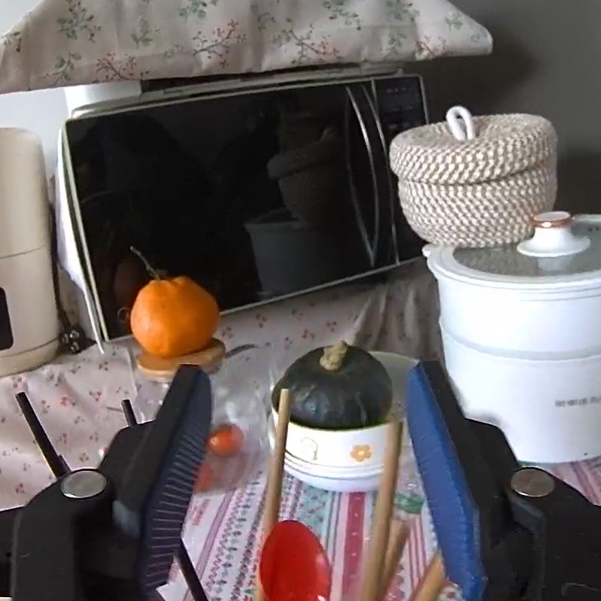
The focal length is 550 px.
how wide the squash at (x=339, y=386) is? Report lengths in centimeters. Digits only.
10.4

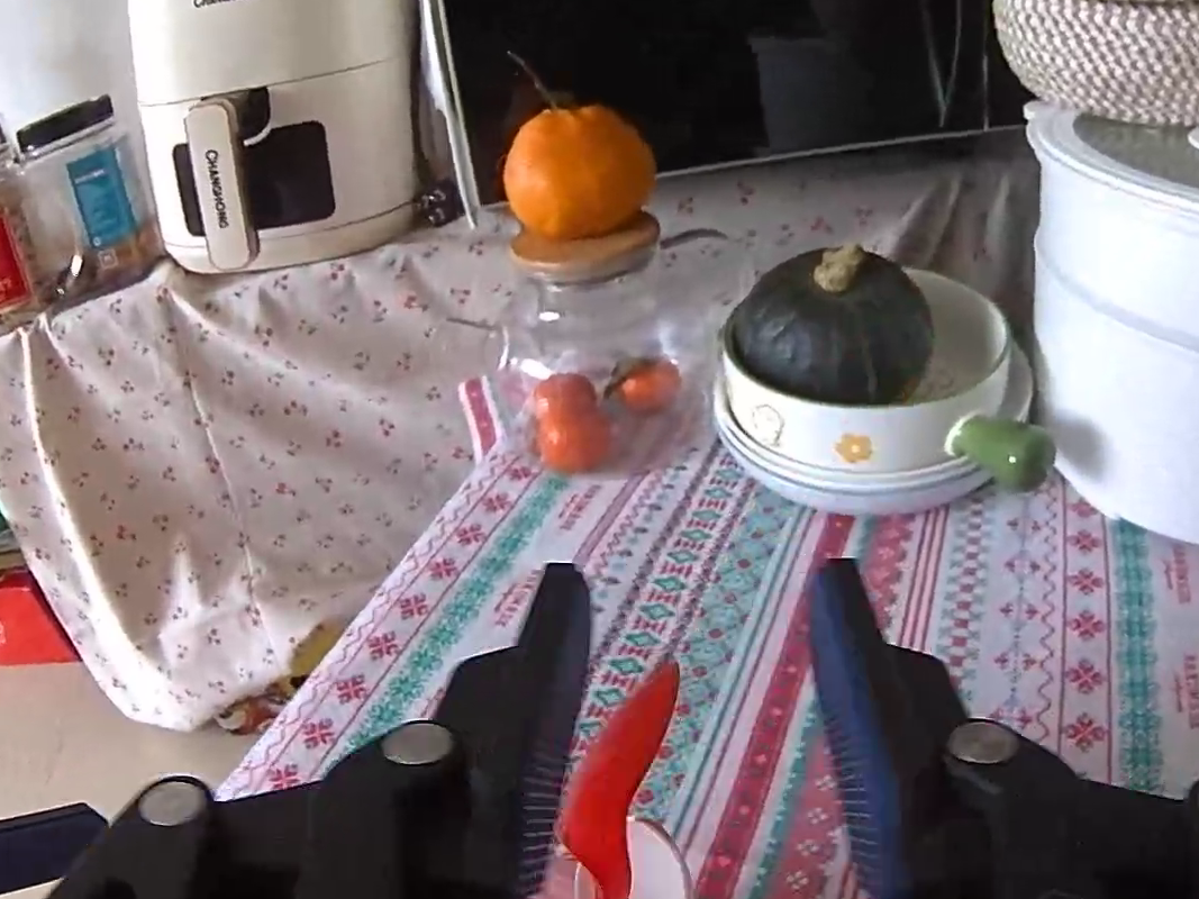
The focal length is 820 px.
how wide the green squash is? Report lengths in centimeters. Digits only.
9.8

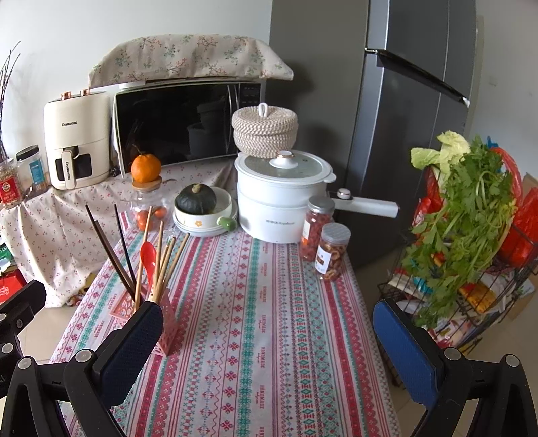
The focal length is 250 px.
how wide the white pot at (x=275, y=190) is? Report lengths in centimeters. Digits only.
21.4

